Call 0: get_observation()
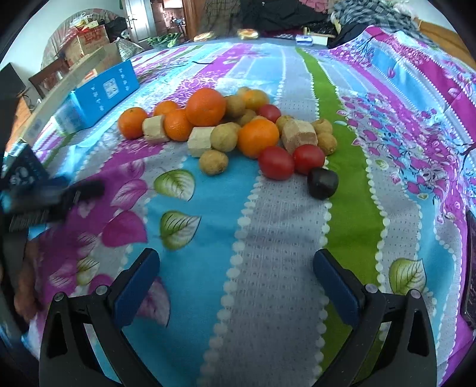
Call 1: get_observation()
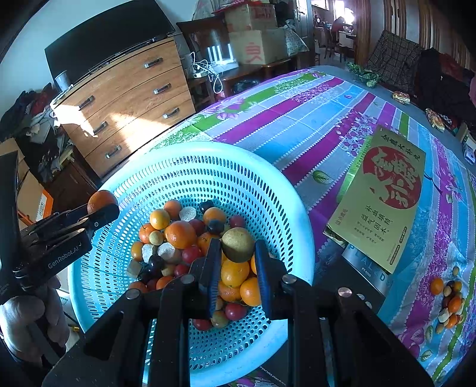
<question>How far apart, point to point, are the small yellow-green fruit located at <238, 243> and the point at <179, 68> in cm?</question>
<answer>116</answer>
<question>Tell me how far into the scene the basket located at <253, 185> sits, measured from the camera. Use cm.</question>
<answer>27</answer>
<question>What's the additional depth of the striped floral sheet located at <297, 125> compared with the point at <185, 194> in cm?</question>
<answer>13</answer>
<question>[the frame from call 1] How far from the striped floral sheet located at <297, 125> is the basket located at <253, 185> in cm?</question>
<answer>31</answer>
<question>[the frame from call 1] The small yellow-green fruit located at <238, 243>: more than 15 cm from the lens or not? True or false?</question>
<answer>False</answer>
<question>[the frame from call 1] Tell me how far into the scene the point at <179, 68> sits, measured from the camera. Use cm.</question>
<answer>86</answer>
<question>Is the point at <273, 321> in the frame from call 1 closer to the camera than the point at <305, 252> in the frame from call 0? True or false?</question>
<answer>False</answer>
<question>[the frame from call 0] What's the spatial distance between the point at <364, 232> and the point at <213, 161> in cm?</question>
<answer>13</answer>
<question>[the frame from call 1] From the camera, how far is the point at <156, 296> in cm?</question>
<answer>7</answer>
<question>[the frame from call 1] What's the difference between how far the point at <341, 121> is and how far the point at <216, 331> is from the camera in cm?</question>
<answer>27</answer>
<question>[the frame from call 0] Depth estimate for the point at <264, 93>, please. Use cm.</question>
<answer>20</answer>
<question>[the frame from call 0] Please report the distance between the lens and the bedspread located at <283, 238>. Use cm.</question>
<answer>11</answer>
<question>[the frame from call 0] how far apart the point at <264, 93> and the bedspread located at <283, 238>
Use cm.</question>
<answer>18</answer>
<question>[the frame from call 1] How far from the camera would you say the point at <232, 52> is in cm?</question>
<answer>106</answer>
